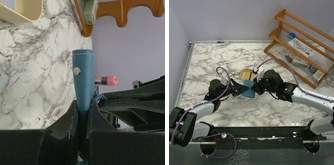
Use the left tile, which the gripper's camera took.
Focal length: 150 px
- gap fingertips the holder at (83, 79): 4.3 centimeters.
